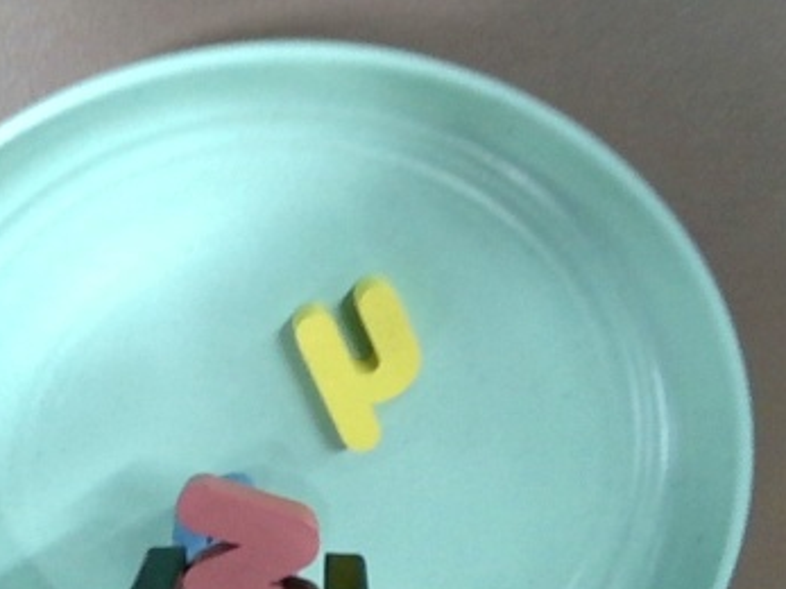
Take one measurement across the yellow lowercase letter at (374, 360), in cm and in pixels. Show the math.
Physical size: about 2.4 cm
Opposite edges: (316, 388), (418, 339)
Size in pixels = sqrt((418 - 316)^2 + (388 - 339)^2) = 113 px
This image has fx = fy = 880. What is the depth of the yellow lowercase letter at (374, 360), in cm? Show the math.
Depth = focal length * physical size / size in pixels = 880 * 2.4 / 113 = 18.7 cm
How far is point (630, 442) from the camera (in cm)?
20.3
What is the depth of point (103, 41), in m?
0.17
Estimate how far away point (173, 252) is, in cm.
18.4
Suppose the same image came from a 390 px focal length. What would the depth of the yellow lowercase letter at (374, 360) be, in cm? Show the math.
Depth = focal length * physical size / size in pixels = 390 * 2.4 / 113 = 8.3 cm
